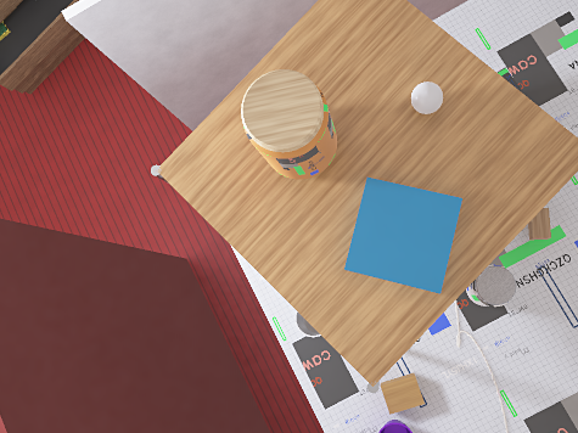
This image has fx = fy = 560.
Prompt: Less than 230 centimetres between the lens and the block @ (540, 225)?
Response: yes

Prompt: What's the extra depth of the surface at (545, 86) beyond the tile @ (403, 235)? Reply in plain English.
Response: 61.2 centimetres more distance.

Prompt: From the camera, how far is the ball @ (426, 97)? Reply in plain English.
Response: The depth is 54.4 centimetres.

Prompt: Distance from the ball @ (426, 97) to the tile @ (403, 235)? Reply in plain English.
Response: Approximately 13.5 centimetres.

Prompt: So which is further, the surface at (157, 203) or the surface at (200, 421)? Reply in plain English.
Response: The surface at (157, 203) is the more distant one.

